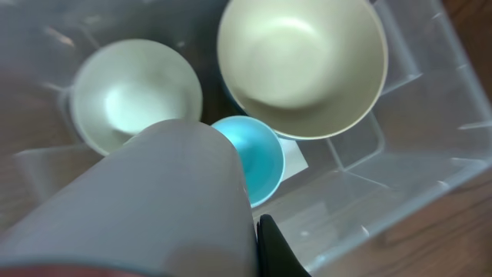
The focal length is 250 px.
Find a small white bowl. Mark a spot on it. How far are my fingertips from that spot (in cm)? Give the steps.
Where the fingertips would meet: pixel (244, 227), depth ≈ 9.5 cm
Small white bowl: pixel (135, 91), depth ≈ 27.7 cm
Ahead = object depth - fingertip depth = 27.7 - 9.5 = 18.2 cm
Right of the fingertips ≈ -12.4 cm
Down from the fingertips ≈ -8.6 cm
Distance = sqrt(ahead^2 + right^2 + down^2) = sqrt(18.2^2 + (-12.4)^2 + (-8.6)^2) = 23.6 cm
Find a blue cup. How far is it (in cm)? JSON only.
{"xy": [257, 157], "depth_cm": 22.5}
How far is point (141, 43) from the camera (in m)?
0.244
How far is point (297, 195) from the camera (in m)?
0.323
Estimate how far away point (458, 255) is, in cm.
34.9
